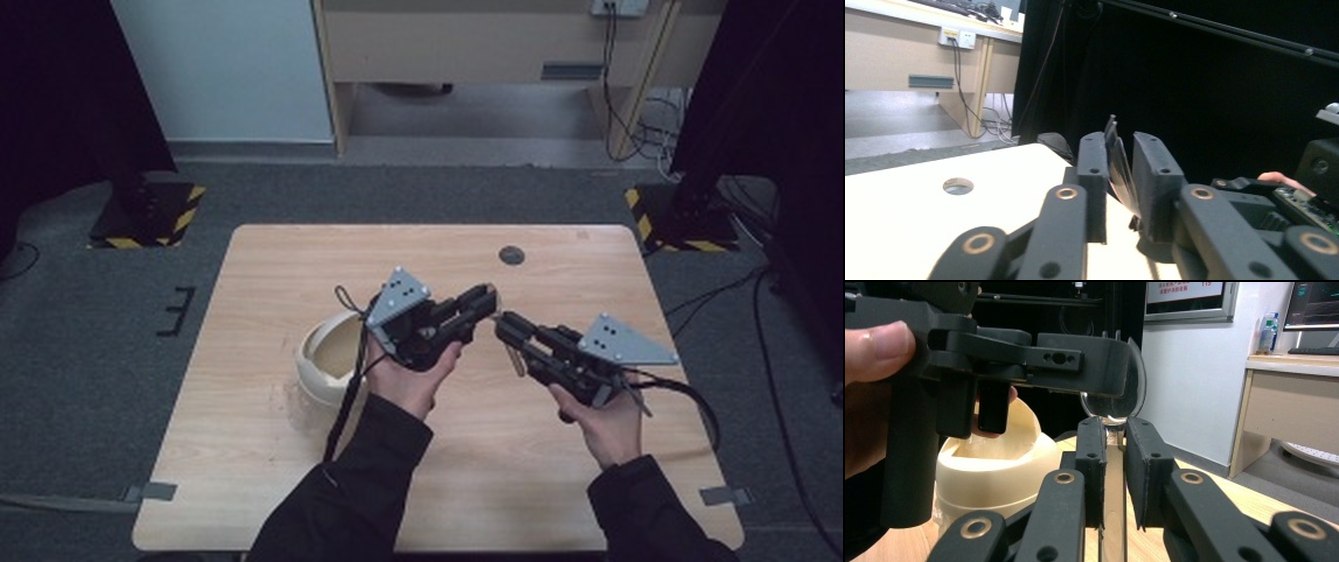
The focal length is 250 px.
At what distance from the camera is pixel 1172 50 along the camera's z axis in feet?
3.569

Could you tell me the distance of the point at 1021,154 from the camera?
57.7 cm

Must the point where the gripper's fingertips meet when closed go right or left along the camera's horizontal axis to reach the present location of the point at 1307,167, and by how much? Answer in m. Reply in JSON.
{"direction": "right", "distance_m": 0.121}

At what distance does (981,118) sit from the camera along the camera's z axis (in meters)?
1.620

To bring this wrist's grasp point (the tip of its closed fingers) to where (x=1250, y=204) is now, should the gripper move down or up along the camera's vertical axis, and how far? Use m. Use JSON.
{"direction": "down", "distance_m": 0.031}

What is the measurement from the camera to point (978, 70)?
147.1 cm

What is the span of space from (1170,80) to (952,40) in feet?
3.620

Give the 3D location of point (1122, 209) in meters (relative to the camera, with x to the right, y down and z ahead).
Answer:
(0.063, 0.142, 0.518)

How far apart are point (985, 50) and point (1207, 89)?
46.92 inches

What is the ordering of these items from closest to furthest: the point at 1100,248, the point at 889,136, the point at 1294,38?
the point at 1100,248, the point at 1294,38, the point at 889,136

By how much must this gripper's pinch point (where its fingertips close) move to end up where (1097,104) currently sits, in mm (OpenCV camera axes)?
(18, -209, 1317)

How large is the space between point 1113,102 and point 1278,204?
4.006ft

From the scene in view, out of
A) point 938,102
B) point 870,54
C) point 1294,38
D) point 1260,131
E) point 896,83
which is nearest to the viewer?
point 1294,38

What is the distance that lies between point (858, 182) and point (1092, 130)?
3.832ft

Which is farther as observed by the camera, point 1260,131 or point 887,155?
point 887,155

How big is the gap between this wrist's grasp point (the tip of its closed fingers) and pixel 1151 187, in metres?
0.034

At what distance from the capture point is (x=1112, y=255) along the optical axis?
0.402 meters

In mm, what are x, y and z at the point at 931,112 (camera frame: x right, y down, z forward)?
(-1141, -196, 1787)

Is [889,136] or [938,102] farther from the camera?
[938,102]

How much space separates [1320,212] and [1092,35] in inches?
55.44

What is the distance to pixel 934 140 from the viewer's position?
1508 mm

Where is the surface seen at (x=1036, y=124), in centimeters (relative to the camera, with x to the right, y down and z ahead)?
(-33.7, -9.7, 153.3)

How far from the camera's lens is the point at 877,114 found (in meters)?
1.546

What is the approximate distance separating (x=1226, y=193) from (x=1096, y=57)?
4.386 feet

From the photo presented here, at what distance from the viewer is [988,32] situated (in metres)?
1.394

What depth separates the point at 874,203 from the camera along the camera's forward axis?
0.350m

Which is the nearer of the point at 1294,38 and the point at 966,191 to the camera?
the point at 966,191
